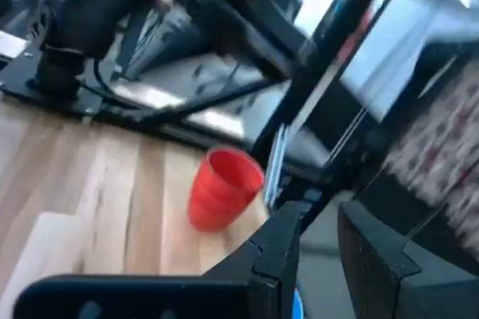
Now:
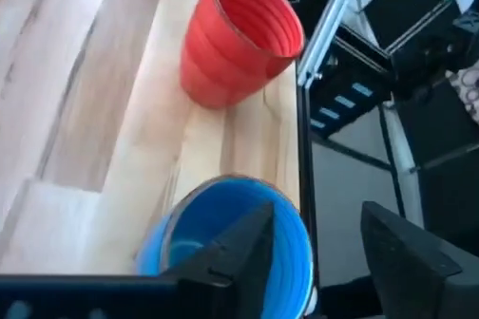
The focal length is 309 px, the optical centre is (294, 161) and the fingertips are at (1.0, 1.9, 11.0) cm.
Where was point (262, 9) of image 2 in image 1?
[235, 166]
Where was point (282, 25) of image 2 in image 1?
[249, 172]
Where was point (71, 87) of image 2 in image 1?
[128, 242]
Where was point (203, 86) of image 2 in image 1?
[208, 219]
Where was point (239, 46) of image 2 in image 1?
[226, 190]
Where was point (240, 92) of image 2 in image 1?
[231, 217]
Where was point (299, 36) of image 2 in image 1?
[260, 175]
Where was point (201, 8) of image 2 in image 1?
[201, 174]
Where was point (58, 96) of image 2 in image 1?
[122, 248]
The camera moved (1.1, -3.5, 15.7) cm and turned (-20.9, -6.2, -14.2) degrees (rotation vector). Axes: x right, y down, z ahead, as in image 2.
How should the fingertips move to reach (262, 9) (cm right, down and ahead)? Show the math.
Same point in image 1: (235, 166)
Lens distortion: small
Corrected for the turn = (235, 166) rotated by (20.9, 6.2, 14.2) degrees = (281, 39)
Disparity in y = 39 - 9 = 30 px
Pixels from centre = 39 - 161 = -122 px
Depth = (focal length · move down - pixels from centre · move ahead) / disparity = (309 · (-3.5) - (-122) · 15.7) / 30 = (-1081.5 - (-1915.4)) / 30 = 833.9 / 30 = 27.8 cm
Right of the camera = (x - centre x) · depth / focal length = (262 - 294) · 27.8 / 309 = -2.9 cm
Down from the camera = (y - centre y) · depth / focal length = (9 - 161) · 27.8 / 309 = -13.7 cm
Offset = (right, down, depth) - fingertips = (-2.9, -13.7, 27.8) - (1.0, 1.9, 11.0) = (-3.9, -15.6, 16.8) cm
Between the fingers? no
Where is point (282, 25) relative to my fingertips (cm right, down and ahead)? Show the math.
Same point in image 1: (249, 172)
Lens distortion: small
Corrected for the turn = (249, 172) rotated by (20.9, 6.2, 14.2) degrees = (294, 49)
Disparity in y = 49 - 25 = 24 px
Pixels from centre = 49 - 161 = -112 px
Depth = (focal length · move down - pixels from centre · move ahead) / disparity = (309 · (-3.5) - (-112) · 15.7) / 24 = (-1081.5 - (-1758.4)) / 24 = 676.9 / 24 = 28.2 cm
Right of the camera ≈ -1.0 cm
Down from the camera ≈ -12.6 cm
Offset = (right, down, depth) - fingertips = (-1.0, -12.6, 28.2) - (1.0, 1.9, 11.0) = (-2.0, -14.5, 17.2) cm
Between the fingers? no
